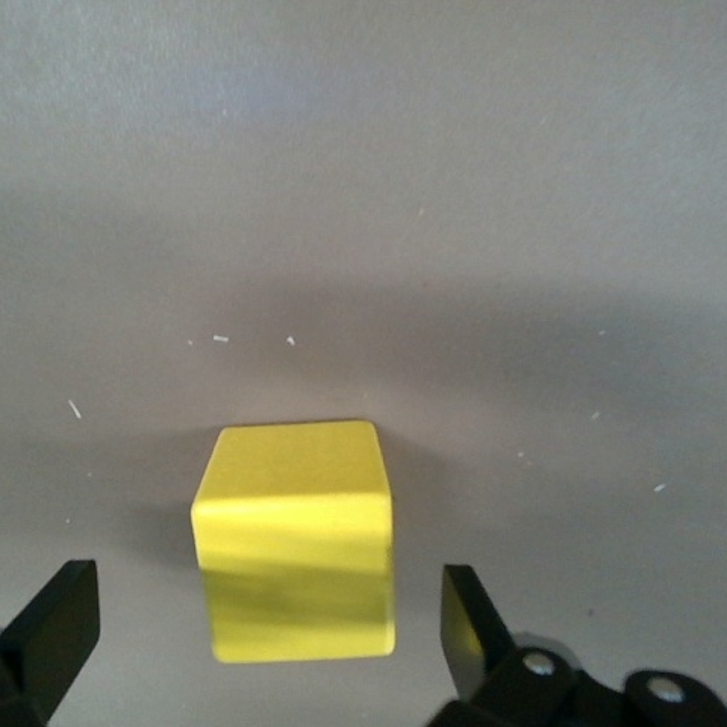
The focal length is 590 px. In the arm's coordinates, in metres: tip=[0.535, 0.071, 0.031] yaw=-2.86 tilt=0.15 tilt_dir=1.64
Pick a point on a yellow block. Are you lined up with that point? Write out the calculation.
Yellow block: at (297, 553)
Spot straight below the gripper: (275, 579)
Gap right in the picture ≈ 0.007 m
Gap up in the picture ≈ 0.019 m
Picture right, in the arm's axes = (cos(yaw), sin(yaw)) = (cos(-2.86), sin(-2.86)) = (-0.961, -0.278)
Picture up, in the arm's axes = (-sin(yaw), cos(yaw)) = (0.278, -0.961)
Move = gap right × picture right + gap up × picture up = 0.007 × (-0.961, -0.278) + 0.019 × (0.278, -0.961) = (-0.001, -0.020) m
Goal = tip + move = (0.535, 0.071) + (-0.001, -0.020) = (0.534, 0.051) m
Distance to move = √((-0.001)² + (-0.020)²) = 0.02002 m
Lined up (within 0.02 m)? 0.02002 ≥ 0.02, so no
